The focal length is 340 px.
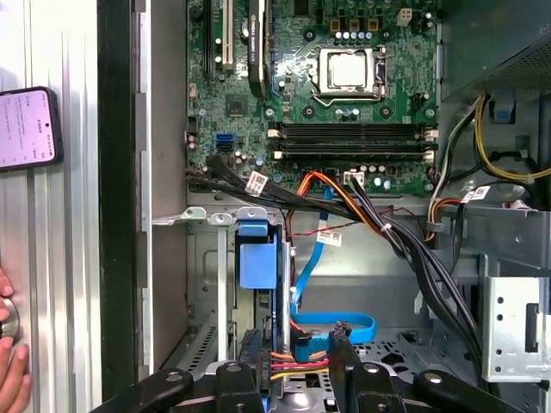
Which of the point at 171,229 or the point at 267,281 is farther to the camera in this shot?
the point at 171,229

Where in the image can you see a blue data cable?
(366,330)

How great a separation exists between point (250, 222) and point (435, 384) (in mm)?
121

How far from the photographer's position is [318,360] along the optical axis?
0.666 feet

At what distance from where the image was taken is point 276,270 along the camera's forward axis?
205mm

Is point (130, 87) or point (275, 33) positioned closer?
point (130, 87)

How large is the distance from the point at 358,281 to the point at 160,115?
0.812 feet

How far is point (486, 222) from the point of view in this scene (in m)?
0.25

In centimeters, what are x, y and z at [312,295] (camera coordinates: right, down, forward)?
(3.9, 8.8, 35.7)

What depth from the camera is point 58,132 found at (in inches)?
13.66

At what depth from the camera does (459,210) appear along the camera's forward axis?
27.1cm

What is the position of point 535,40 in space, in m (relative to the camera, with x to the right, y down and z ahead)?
(0.164, -0.107, 0.211)

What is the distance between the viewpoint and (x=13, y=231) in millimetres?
362

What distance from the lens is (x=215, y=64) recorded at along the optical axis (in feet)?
1.09

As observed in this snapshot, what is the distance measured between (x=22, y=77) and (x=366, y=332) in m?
0.41

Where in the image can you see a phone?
(26, 129)

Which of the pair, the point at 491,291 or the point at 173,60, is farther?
the point at 173,60

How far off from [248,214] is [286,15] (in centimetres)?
23.7

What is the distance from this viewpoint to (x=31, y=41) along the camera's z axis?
354mm
